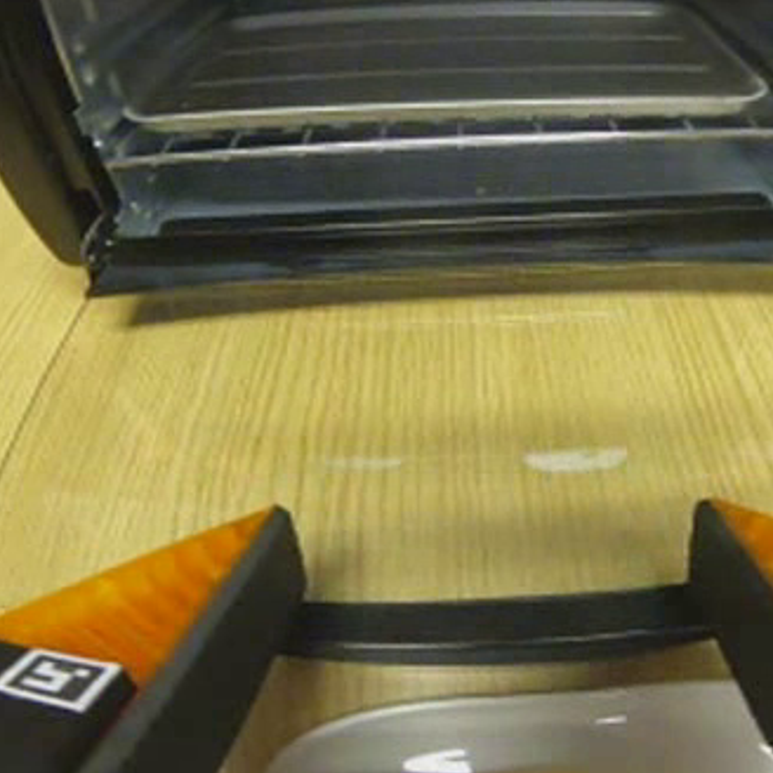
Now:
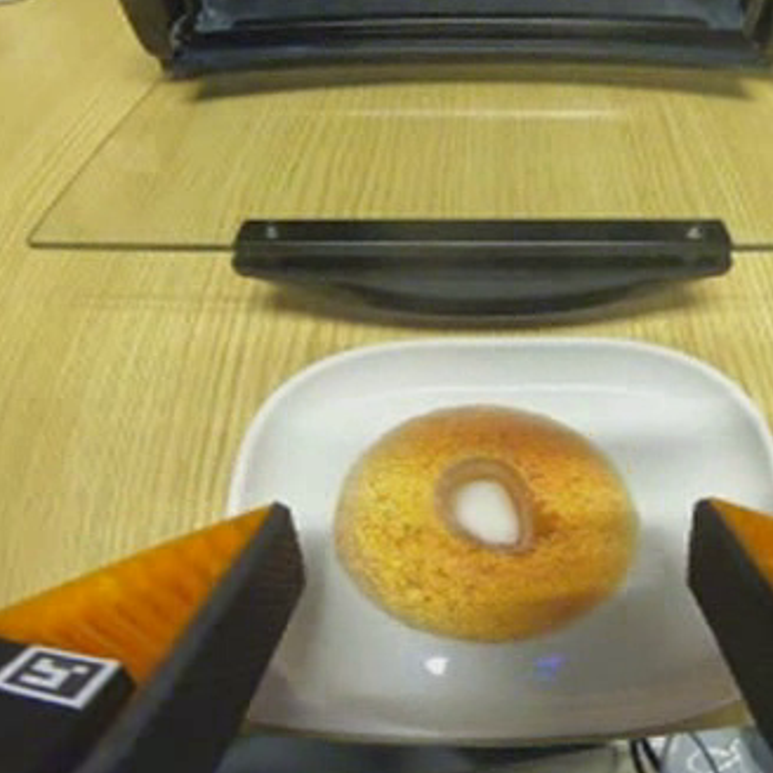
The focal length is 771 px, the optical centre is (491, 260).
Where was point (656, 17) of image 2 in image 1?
[700, 197]
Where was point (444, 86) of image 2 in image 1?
[437, 290]
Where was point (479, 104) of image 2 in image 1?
[485, 319]
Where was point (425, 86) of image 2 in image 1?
[413, 291]
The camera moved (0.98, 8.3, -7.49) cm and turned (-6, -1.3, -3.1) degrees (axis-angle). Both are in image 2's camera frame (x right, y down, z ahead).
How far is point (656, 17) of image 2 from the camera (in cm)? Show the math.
Same point in image 1: (700, 197)
Lens distortion: too large to triangulate
Depth by eye ≈ 36.6 cm
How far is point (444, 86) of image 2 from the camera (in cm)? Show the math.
Same point in image 1: (437, 290)
Lens distortion: too large to triangulate
Depth by eye ≈ 38.5 cm
